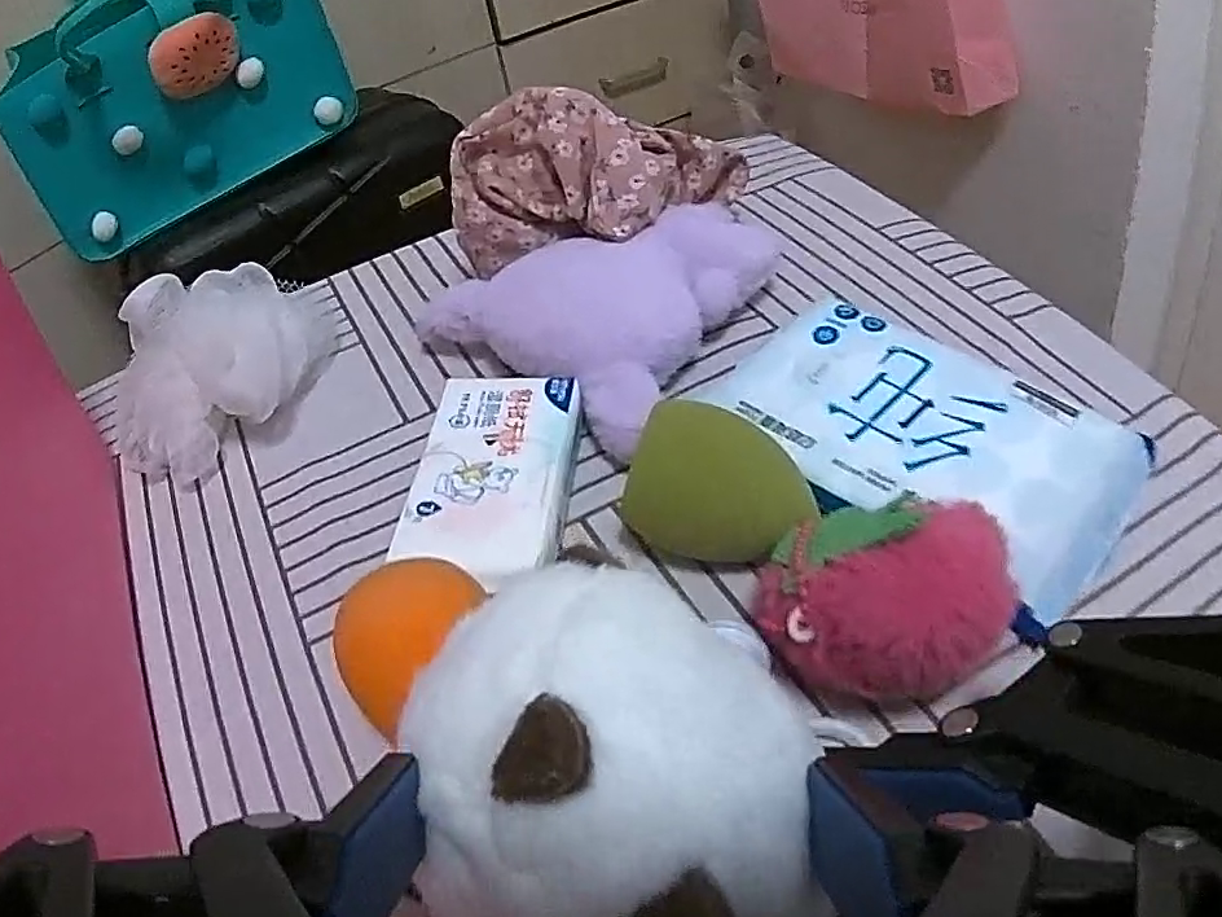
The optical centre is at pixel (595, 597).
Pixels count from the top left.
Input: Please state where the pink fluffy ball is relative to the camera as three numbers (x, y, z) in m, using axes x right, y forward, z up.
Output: 0.058, 0.186, -0.013
